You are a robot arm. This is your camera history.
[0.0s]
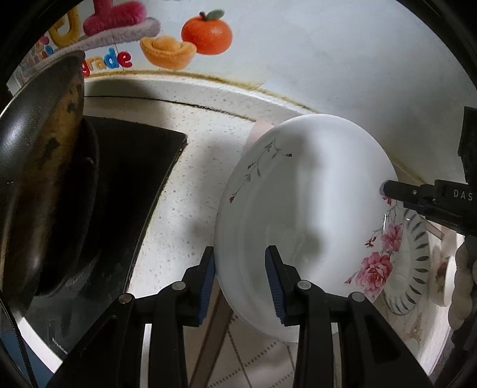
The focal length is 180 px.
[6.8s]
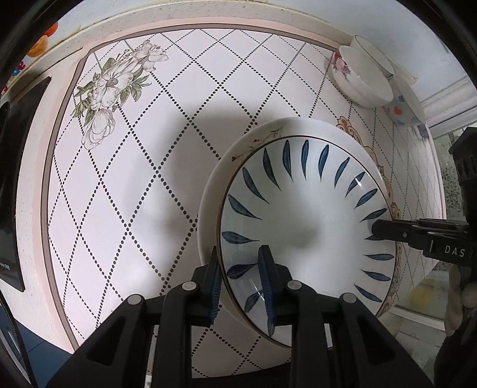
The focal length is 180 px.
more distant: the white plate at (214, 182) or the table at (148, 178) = table
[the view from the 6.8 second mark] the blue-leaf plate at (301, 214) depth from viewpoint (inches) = 6
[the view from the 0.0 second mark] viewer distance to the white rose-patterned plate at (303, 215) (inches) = 6
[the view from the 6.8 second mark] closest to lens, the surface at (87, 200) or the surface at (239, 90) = surface at (87, 200)
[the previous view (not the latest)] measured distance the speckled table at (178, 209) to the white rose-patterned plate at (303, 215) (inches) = 5
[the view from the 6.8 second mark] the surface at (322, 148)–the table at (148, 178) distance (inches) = 6
